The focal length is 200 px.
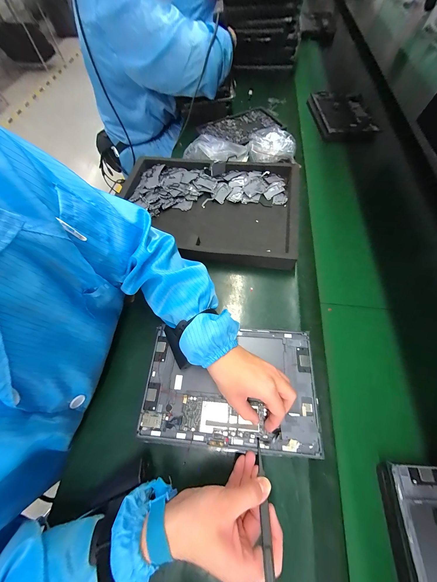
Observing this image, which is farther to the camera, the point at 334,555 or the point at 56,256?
the point at 334,555

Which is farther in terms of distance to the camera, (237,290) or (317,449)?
(237,290)

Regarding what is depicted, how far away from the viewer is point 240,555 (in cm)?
19.4

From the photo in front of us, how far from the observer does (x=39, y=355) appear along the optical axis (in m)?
0.212

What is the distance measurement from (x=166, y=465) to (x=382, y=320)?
43.9 cm

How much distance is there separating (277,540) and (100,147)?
1.186m

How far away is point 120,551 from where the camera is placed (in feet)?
0.616

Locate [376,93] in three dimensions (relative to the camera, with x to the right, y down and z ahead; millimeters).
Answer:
(571, -714, 714)

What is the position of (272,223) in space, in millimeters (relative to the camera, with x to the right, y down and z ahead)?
(122, -152, 449)

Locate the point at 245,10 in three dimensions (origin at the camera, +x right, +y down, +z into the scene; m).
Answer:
(0.090, -0.928, 0.655)

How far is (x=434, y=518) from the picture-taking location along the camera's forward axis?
24.4cm

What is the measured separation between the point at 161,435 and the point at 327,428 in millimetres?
245

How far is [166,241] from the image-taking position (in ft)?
1.025

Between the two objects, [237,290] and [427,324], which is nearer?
[237,290]

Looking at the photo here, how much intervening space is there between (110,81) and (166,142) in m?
0.223

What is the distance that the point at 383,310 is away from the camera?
1.261ft

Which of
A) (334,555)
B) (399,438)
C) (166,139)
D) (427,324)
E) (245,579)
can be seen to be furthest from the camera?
(166,139)

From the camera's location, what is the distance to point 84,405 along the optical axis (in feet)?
0.983

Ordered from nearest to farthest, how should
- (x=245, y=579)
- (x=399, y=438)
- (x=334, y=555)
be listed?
(x=245, y=579) → (x=334, y=555) → (x=399, y=438)

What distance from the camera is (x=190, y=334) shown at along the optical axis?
0.251 m

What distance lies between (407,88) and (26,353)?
4.282ft

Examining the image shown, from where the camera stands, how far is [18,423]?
0.196 m

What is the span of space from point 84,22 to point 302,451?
3.364ft
